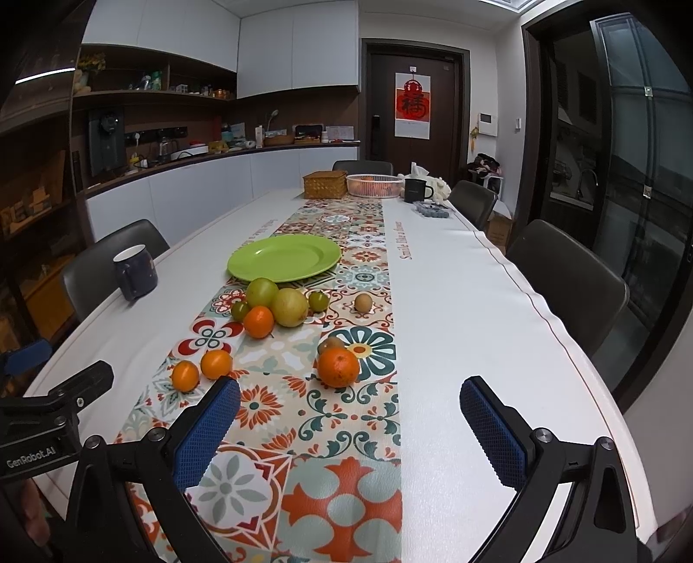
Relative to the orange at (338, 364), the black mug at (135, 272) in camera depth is farther.
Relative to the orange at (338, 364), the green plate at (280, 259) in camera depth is farther.
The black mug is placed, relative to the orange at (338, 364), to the left in this shot.
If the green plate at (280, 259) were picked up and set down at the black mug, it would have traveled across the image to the left.
